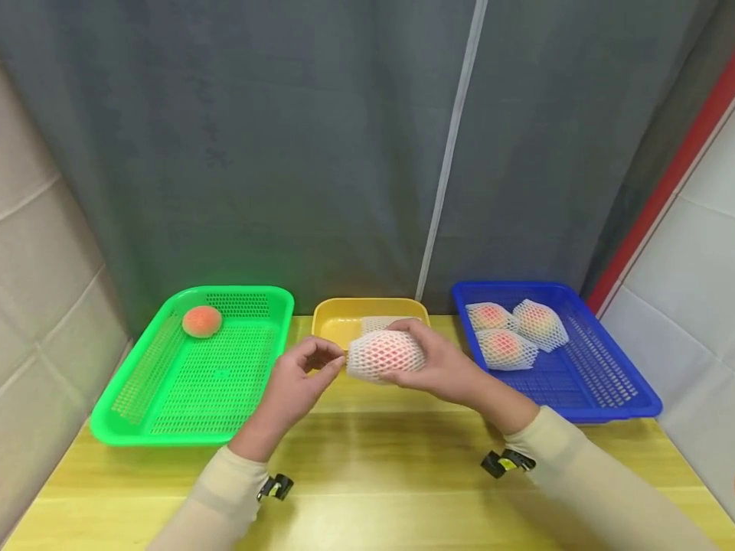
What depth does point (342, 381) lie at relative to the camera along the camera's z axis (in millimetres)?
682

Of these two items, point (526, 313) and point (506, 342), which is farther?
point (526, 313)

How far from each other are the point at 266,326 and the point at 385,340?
0.421m

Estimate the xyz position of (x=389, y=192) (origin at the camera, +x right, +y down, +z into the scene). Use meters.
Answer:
(0.039, -0.166, 0.638)

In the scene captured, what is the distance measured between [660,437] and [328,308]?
643mm

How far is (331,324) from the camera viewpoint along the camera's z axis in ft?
2.593

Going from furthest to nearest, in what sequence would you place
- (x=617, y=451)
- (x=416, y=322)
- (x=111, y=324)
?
(x=111, y=324) > (x=617, y=451) > (x=416, y=322)

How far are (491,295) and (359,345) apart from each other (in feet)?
1.339

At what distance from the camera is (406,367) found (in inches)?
18.61

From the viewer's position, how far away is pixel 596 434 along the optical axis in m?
0.635

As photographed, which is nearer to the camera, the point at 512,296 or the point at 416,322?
the point at 416,322

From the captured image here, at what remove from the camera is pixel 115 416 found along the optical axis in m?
0.554

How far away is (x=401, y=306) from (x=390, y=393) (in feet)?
0.657

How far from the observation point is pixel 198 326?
2.421ft

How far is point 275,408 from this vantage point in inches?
17.26

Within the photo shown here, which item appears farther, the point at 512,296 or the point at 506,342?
the point at 512,296

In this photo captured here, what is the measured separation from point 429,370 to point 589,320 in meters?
0.448

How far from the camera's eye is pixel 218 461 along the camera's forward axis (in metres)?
0.411

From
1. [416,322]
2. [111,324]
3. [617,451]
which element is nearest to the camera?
[416,322]

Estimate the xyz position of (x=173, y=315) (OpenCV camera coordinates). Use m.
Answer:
(-0.399, 0.093, 0.733)

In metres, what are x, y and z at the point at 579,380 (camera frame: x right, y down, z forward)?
(0.403, 0.222, 0.683)

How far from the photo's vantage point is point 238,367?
71.4 centimetres

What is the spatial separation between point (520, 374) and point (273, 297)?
53.9cm
